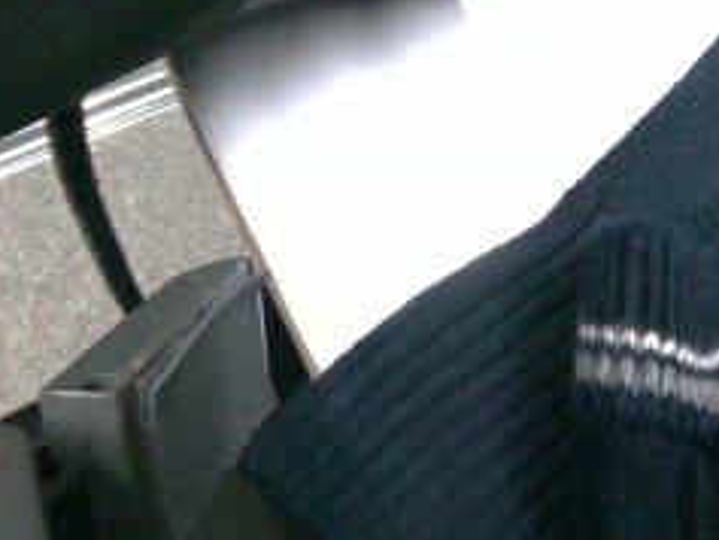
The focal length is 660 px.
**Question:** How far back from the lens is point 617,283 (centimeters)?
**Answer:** ~8.4 centimeters

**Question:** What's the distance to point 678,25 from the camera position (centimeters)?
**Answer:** ~14.0 centimeters

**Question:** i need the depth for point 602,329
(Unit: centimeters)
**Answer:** ~8.8 centimeters

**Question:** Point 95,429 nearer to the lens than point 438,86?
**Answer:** yep

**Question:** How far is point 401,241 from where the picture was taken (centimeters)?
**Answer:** ~13.4 centimeters

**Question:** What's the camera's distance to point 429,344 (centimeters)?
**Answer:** ~10.6 centimeters

